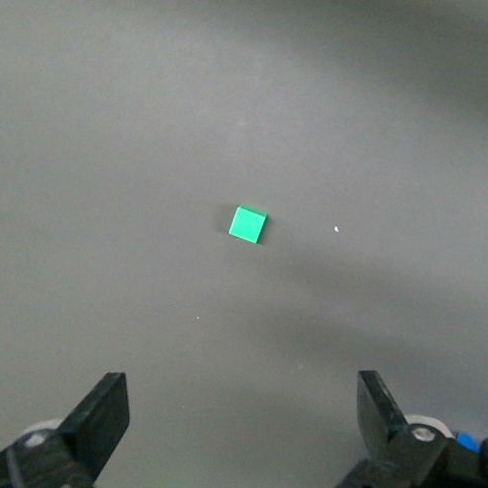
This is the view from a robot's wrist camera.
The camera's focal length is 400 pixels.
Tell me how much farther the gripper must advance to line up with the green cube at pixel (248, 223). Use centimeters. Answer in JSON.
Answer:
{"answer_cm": 34.4}
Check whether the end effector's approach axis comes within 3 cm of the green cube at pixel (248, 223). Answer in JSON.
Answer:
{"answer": false}
